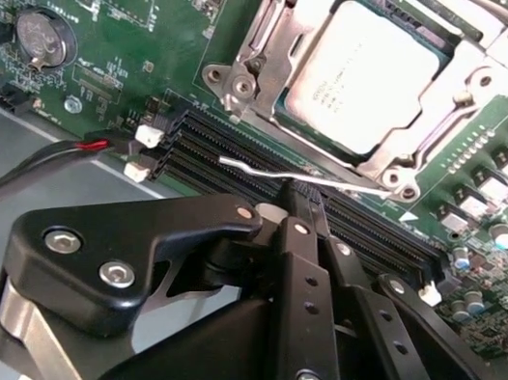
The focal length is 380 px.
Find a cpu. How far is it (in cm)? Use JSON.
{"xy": [363, 70], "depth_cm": 12.9}
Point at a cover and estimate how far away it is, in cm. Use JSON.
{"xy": [264, 51], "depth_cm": 13.4}
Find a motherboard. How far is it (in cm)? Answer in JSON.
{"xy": [121, 57], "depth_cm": 15.2}
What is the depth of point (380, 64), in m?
0.126
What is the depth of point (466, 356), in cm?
9.8
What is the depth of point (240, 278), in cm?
11.3
